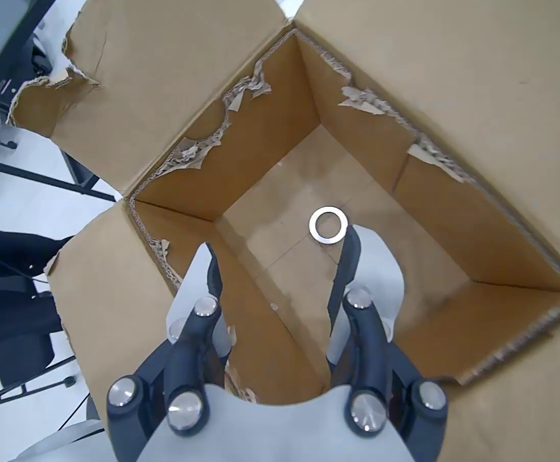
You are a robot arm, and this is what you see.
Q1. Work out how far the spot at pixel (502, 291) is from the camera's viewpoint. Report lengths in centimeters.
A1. The depth is 20.8 cm.

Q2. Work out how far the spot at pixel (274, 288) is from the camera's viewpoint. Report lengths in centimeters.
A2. The depth is 35.4 cm.

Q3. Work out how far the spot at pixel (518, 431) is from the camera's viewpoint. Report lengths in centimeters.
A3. The depth is 13.0 cm.

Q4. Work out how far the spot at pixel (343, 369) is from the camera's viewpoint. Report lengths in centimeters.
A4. The depth is 7.1 cm.

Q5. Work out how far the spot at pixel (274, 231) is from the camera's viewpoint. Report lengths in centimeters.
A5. The depth is 36.2 cm.

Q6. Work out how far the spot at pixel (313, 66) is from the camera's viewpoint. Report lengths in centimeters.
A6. The depth is 22.6 cm.

